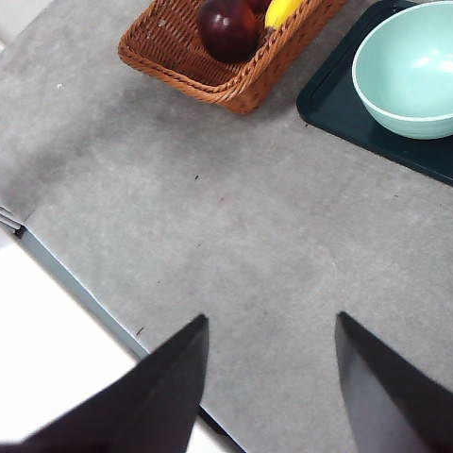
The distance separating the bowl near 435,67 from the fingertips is 34.1 cm.
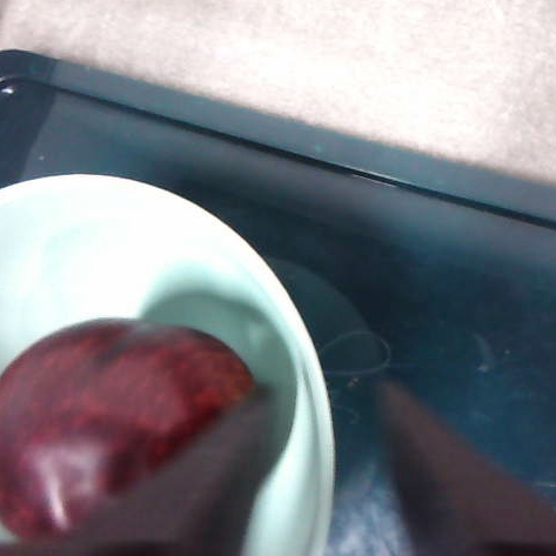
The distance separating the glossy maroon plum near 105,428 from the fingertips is 4.8 cm.
